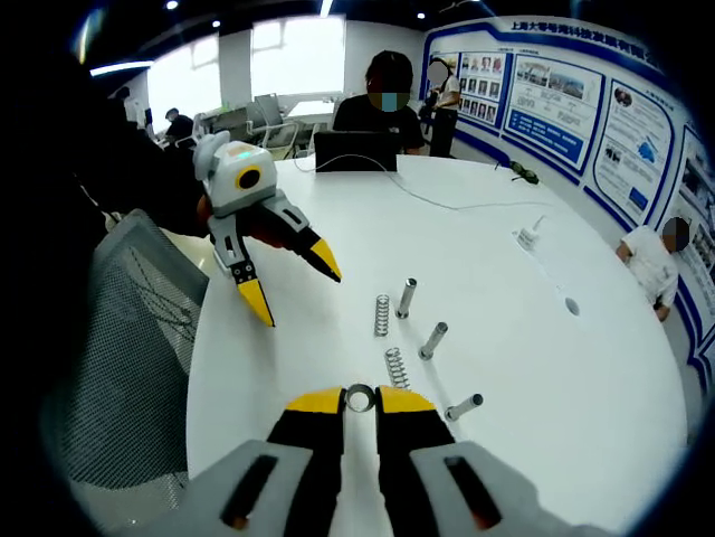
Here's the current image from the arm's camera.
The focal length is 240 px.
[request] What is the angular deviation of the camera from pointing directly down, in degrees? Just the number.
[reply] 46
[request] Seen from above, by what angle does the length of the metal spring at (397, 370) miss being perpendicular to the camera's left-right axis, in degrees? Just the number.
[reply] 13
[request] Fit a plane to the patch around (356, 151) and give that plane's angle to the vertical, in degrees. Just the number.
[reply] 13
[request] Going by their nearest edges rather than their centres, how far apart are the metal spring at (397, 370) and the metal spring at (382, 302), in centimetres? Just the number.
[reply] 2
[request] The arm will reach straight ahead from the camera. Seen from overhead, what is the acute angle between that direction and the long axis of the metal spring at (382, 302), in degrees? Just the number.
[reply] 6
